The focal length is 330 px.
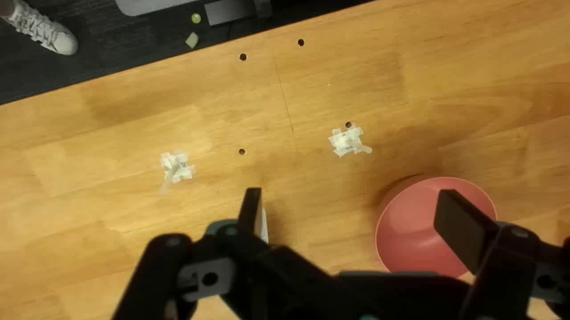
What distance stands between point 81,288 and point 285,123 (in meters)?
0.448

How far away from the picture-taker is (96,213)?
0.512 meters

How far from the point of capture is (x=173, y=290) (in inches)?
3.48

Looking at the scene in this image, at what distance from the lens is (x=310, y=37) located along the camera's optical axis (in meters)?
0.437

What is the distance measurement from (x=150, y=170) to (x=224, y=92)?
16.5cm

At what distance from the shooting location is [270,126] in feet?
1.550

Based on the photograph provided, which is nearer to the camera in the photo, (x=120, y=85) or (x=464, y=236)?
(x=464, y=236)

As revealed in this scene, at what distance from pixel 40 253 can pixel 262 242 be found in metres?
0.591

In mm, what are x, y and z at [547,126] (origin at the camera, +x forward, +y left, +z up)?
(481, -384, 51)

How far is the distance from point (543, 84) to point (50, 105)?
0.695m

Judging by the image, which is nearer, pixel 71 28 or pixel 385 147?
pixel 385 147

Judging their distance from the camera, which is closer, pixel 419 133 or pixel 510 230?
pixel 510 230

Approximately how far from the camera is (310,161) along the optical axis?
49.0 cm

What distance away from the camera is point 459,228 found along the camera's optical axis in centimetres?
13.9

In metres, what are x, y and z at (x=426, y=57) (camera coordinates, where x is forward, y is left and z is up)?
(0.447, -0.192, 0.142)

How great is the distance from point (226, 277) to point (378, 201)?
16.93 inches

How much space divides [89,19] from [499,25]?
50.60 inches

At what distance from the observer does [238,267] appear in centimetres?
10.6

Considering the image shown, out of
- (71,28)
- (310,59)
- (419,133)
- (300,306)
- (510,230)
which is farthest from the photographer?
(71,28)

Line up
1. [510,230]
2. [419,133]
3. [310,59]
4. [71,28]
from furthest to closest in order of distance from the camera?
[71,28] → [419,133] → [310,59] → [510,230]

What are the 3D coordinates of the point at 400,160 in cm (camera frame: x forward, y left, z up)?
(49.2, -17.2, 0.2)

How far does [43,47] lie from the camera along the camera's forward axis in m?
1.200

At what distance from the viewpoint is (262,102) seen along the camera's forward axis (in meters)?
0.462
